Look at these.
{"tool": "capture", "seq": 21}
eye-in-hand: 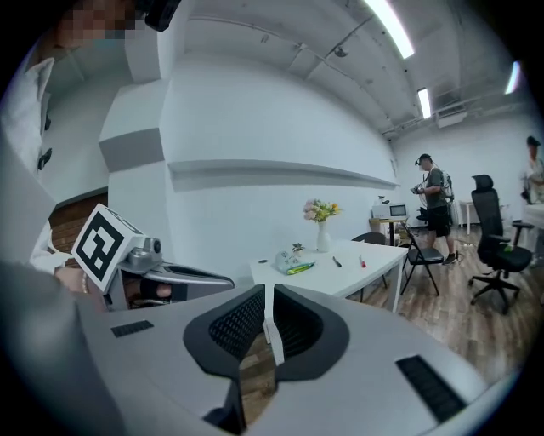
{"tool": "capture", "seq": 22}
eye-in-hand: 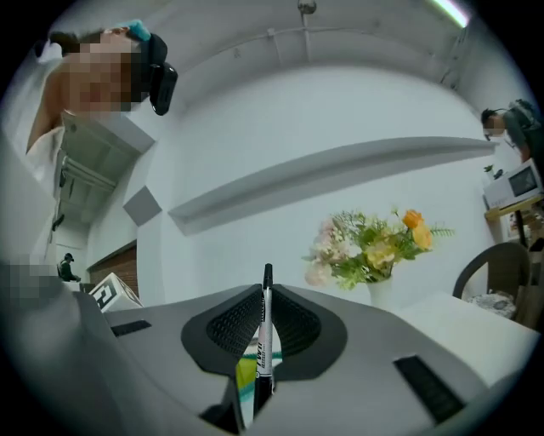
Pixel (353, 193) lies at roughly 24.0 in from the camera.
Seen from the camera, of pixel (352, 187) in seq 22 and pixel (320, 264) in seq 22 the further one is pixel (352, 187) in seq 22.
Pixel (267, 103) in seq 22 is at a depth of 29.5 in.
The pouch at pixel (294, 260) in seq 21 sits 24.3 in from the camera.
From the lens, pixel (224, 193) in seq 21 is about 36.2 in away.
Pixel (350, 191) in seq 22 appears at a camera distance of 24.3 in.
